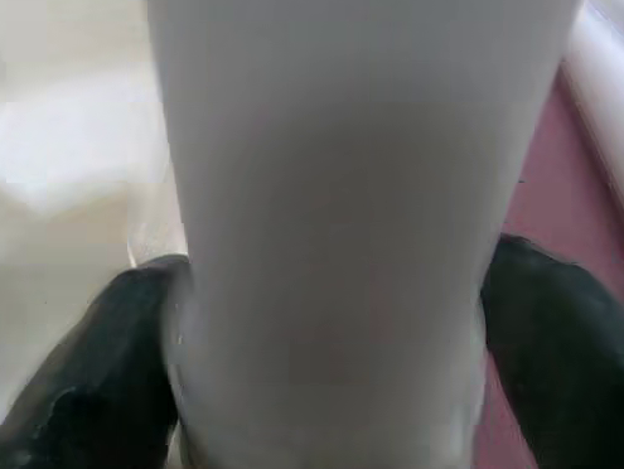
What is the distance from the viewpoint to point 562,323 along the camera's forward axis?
6.9 cm

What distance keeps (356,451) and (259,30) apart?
0.174 feet

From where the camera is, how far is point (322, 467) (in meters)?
0.068

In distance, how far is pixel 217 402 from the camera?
0.224 ft

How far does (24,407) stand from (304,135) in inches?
1.79

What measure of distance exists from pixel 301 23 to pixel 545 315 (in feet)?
0.165

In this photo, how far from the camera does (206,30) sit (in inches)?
2.16

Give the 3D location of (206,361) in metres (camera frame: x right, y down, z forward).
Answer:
(-0.014, 0.017, 0.067)

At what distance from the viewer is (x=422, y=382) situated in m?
0.068

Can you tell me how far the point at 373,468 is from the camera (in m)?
0.068

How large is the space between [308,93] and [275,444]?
46 millimetres

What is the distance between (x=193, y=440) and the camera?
0.072m

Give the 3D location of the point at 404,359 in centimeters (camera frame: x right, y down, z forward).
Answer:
(1.2, 1.6, 6.5)

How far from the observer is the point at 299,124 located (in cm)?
5.5

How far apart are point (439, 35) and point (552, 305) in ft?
0.134

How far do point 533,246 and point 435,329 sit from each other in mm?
27

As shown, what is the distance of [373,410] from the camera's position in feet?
0.217

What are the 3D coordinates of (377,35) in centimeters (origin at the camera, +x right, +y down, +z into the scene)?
(0.6, -1.9, 5.0)
